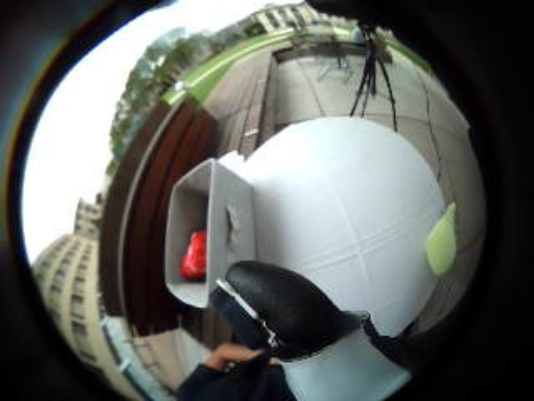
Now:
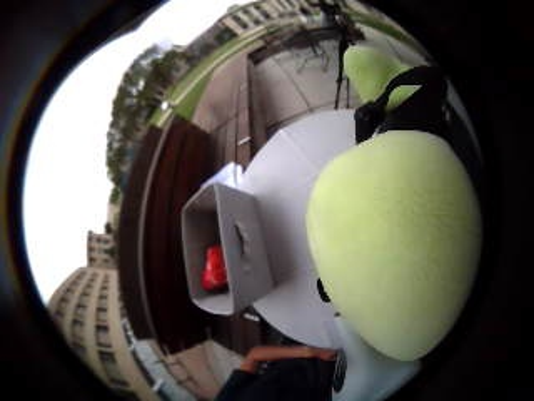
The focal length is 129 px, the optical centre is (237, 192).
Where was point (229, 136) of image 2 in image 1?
[237, 126]
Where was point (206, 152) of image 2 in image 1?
[210, 138]
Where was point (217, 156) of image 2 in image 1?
[221, 143]
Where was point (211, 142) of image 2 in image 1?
[217, 129]
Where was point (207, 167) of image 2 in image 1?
[209, 152]
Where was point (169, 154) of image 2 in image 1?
[173, 131]
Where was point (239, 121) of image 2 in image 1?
[250, 113]
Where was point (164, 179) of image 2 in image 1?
[163, 156]
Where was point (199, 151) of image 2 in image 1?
[204, 135]
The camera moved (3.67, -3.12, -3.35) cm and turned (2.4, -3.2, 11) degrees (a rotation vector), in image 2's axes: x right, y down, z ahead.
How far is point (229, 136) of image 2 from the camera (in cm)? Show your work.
Match in image 1: (237, 126)
Lens distortion: small
Without the rotation = (237, 126) rotated by (-2.4, 3.2, -11) degrees = (232, 133)
Parallax in x = 232 − 229 = 3 px, too small to triangulate
Estimated depth ≈ 126.0 cm
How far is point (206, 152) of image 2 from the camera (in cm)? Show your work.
Match in image 1: (210, 138)
Lens distortion: small
Without the rotation = (210, 138) rotated by (-2.4, 3.2, -11) degrees = (209, 150)
Parallax in x = 209 − 206 = 3 px, too small to triangulate
Estimated depth ≈ 142.7 cm
